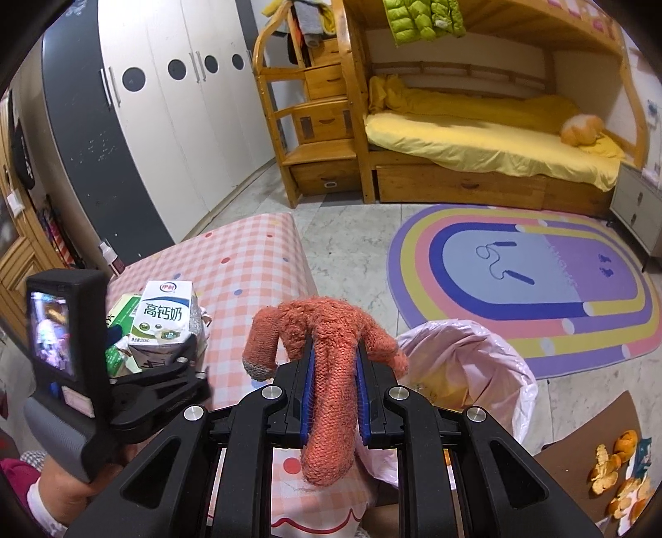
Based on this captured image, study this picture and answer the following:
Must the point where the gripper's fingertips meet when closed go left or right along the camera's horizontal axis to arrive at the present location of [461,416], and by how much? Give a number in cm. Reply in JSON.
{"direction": "right", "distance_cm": 3.7}

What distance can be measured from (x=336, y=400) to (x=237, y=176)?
6.772 ft

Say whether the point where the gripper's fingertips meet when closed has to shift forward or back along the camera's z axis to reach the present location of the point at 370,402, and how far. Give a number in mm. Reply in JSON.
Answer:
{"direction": "back", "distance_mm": 59}

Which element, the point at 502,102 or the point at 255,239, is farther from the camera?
the point at 502,102

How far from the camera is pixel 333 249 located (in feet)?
3.470

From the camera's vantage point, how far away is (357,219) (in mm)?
1202

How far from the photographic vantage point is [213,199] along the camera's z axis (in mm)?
1568

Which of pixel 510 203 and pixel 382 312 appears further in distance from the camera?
pixel 510 203

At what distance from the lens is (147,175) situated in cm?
100.7

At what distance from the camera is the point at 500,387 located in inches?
12.67

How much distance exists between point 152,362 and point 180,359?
0.224 ft

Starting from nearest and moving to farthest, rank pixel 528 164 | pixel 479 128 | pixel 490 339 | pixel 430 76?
1. pixel 490 339
2. pixel 528 164
3. pixel 479 128
4. pixel 430 76

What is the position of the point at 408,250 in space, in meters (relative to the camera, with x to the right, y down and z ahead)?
(0.288, -0.117, 0.959)

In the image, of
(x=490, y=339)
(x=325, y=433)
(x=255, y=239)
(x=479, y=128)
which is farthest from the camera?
(x=479, y=128)

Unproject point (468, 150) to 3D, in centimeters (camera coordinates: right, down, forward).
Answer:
(60.6, -59.3, 92.6)

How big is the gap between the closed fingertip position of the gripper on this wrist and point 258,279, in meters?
0.227

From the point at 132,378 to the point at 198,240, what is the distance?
1.227ft

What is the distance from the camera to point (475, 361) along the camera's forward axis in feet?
1.216

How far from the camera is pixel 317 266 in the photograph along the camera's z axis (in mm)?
995

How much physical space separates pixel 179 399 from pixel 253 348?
0.069m

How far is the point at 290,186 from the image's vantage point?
53.83 inches

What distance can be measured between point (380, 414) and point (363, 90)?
1.898 meters

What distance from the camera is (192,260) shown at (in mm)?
395

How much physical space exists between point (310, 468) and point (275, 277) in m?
0.291

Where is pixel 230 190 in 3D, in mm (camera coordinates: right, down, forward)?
(-783, -688, 1731)

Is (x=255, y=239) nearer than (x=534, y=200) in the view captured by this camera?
Yes

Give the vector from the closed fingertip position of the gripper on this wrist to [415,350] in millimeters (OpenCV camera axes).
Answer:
(133, 78, 267)
